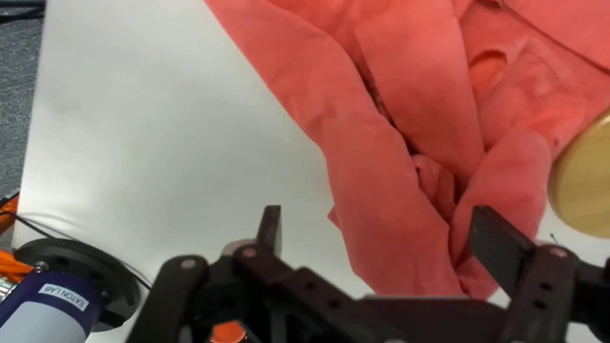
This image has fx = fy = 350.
[request] I want to know how far the surface at x=451, y=316 is from the dark blue cylinder at x=53, y=305. In centimetres, please.
[reply] 45.0 centimetres
[request] Is the surface at x=503, y=60 farther from the camera than the dark blue cylinder at x=53, y=305? (Y/N)
[reply] N
[request] Compute the depth of the surface at x=208, y=164 in camera coordinates. In centimetres, please.
[reply] 35.4 centimetres
